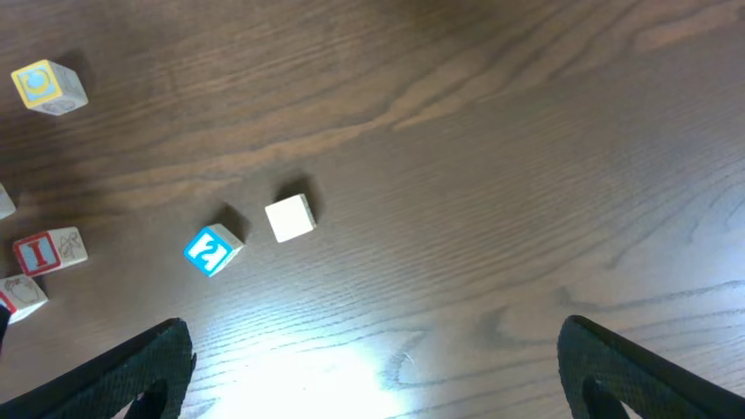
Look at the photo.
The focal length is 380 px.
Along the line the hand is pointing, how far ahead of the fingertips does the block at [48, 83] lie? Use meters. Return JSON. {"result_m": 0.227}
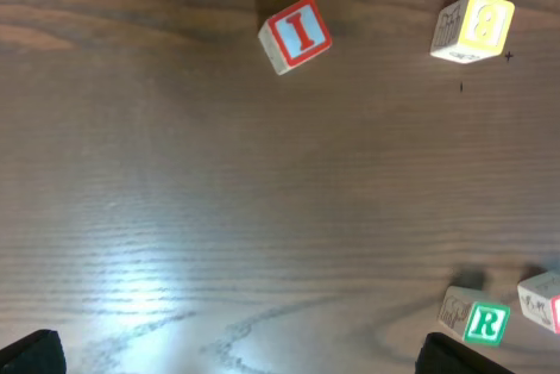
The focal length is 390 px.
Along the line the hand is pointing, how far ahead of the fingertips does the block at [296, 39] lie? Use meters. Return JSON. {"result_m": 0.170}
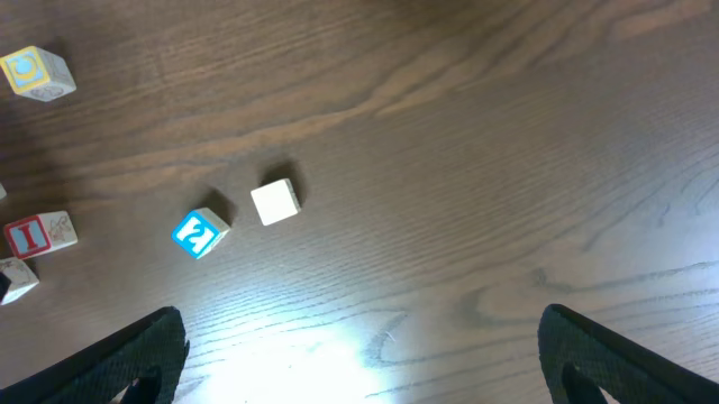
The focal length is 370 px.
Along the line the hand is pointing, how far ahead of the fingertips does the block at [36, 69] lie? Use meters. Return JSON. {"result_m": 0.225}
